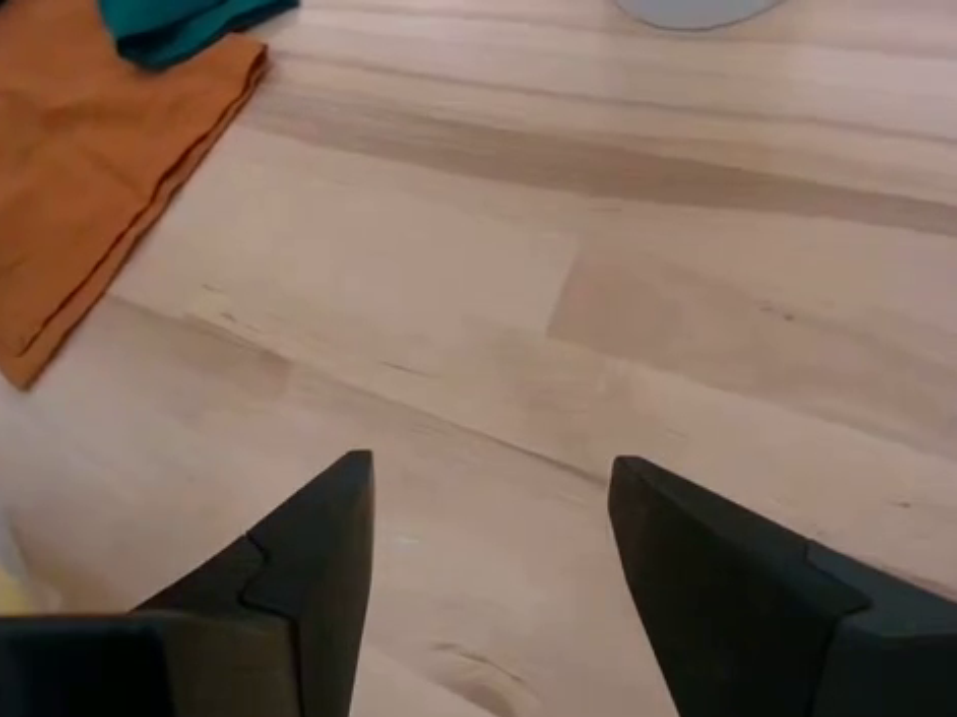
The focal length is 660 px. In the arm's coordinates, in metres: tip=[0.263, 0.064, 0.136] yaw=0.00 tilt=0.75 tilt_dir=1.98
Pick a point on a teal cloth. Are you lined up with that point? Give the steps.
Teal cloth: pixel (171, 41)
Spot straight below the gripper: (593, 543)
Error right in the picture ~ -0.222 m
Error up in the picture ~ 0.297 m
Picture right, in the arm's axes = (cos(yaw), sin(yaw)) = (cos(0.00), sin(0.00)) = (1.000, 0.000)
Picture up, in the arm's axes = (-sin(yaw), cos(yaw)) = (0.000, 1.000)
Move = error right * picture right + error up * picture up = -0.222 * (1.000, 0.000) + 0.297 * (0.000, 1.000) = (-0.222, 0.297) m
Target = tip + move = (0.263, 0.064) + (-0.222, 0.297) = (0.041, 0.361) m
Length of the move = sqrt((-0.222)**2 + 0.297**2) = 0.371 m
Lined up (within 0.02 m)? 0.371 >= 0.02, so no
